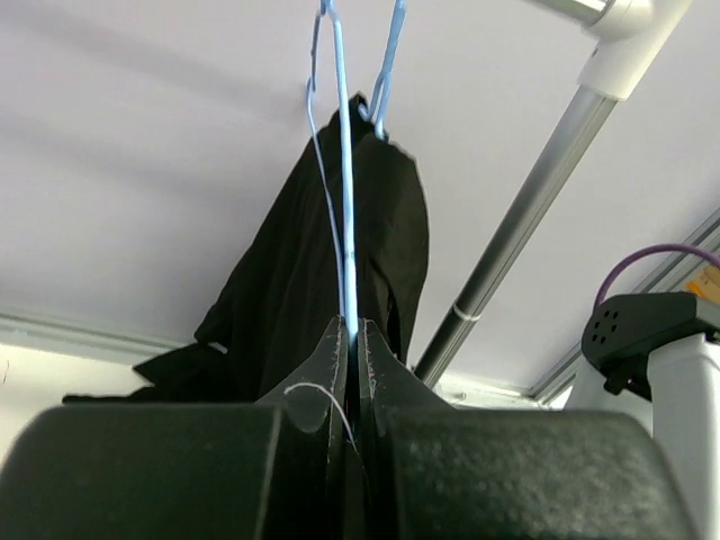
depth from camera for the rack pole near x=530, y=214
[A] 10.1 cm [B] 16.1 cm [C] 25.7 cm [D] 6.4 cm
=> [C]
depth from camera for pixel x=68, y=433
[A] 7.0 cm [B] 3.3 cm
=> [B]
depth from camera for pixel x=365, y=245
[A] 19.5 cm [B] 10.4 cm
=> [A]
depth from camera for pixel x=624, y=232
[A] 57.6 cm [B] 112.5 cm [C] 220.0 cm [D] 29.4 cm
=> [A]
